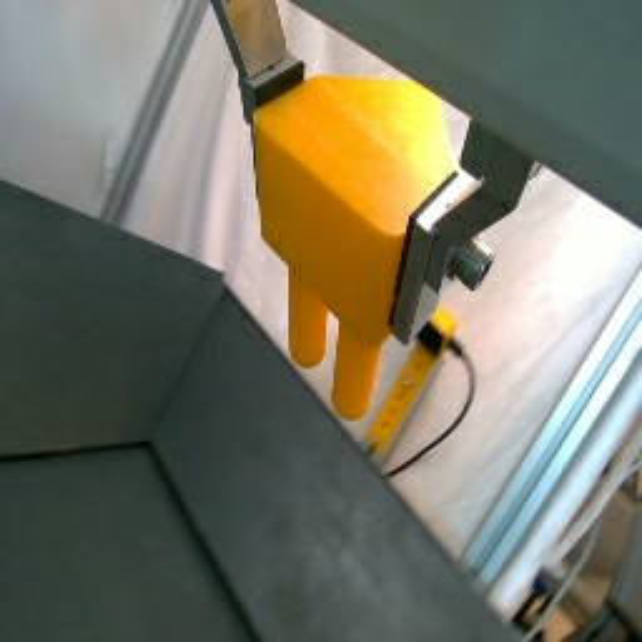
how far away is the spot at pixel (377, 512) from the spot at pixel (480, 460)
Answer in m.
0.165
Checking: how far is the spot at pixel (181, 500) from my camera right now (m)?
0.477
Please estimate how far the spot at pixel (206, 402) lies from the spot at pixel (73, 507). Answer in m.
0.189
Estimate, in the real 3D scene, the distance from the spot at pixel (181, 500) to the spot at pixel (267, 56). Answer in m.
0.440
